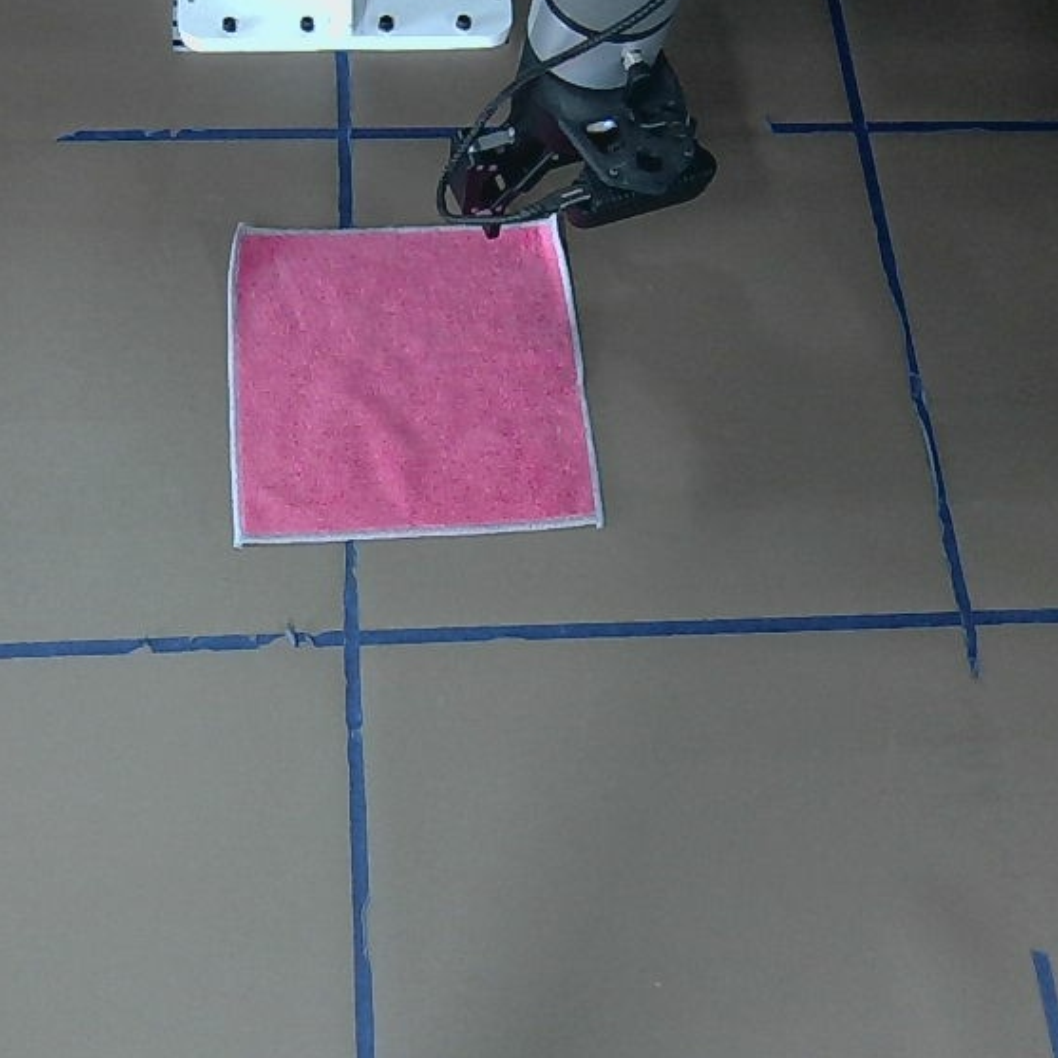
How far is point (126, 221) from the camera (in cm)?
96.2
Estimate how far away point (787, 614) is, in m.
0.85
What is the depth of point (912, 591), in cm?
86.7
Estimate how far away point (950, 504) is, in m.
0.89
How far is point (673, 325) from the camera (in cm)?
94.0
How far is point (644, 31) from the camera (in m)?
0.68
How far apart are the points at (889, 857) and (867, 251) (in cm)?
43.9
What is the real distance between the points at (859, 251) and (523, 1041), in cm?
60.1
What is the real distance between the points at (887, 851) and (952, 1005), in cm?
9.0
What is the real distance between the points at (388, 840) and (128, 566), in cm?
24.3
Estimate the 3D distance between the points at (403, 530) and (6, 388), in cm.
29.1
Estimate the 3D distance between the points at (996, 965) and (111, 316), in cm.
70.4
